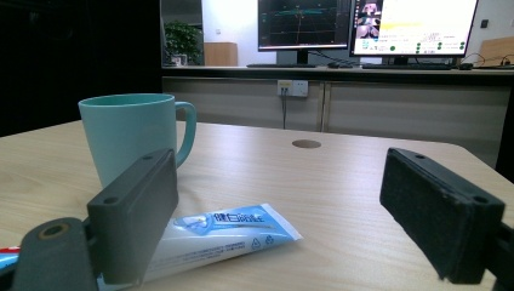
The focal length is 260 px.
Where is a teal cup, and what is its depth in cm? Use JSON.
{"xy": [129, 120], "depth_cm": 22.6}
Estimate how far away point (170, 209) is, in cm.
9.6
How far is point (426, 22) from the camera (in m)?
1.417
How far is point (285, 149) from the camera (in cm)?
42.7
